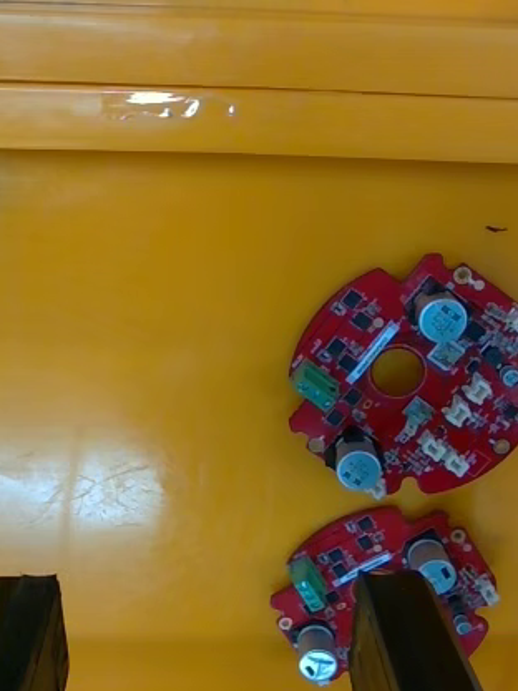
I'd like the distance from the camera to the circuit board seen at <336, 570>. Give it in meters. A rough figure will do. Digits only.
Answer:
0.29
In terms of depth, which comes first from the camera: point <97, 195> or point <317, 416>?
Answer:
point <97, 195>
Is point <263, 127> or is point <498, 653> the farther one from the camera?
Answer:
point <498, 653>
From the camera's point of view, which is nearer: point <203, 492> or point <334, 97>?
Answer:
point <334, 97>
